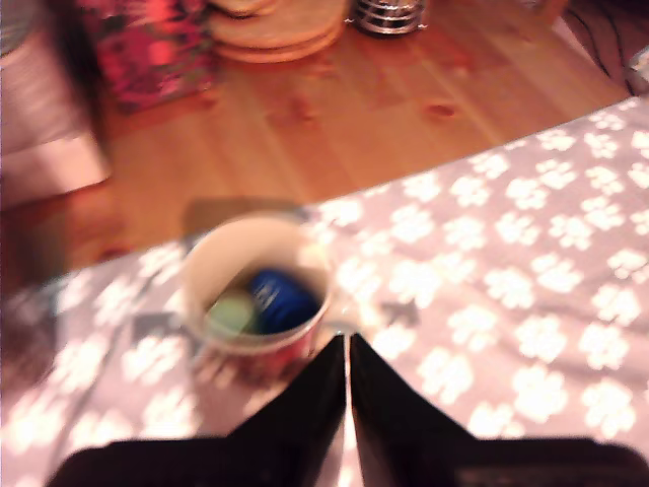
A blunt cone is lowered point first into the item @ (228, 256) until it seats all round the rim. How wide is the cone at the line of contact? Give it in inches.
~3.0 inches
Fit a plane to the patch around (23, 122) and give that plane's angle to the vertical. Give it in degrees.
~3 degrees
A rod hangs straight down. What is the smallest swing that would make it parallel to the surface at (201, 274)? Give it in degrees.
~8 degrees
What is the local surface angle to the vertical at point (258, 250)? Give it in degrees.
~6 degrees
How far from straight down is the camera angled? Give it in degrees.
~35 degrees
